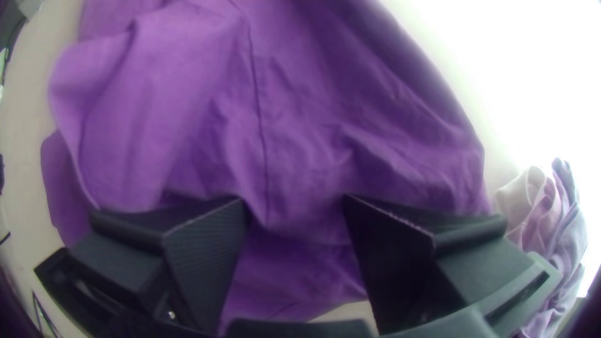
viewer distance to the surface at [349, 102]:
11.7 cm
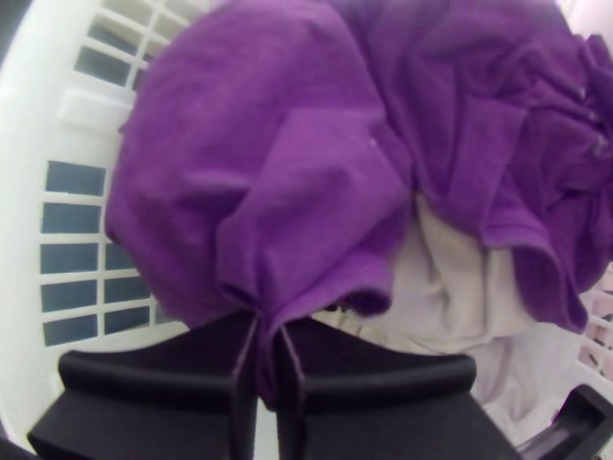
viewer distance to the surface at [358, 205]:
9.0 cm
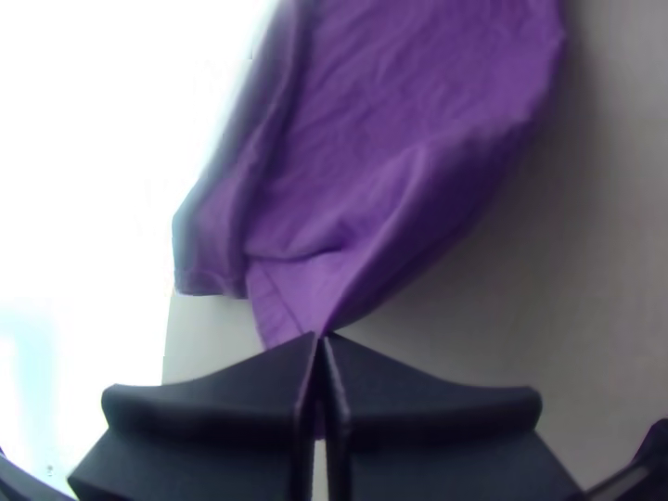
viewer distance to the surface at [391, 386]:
5.5 cm
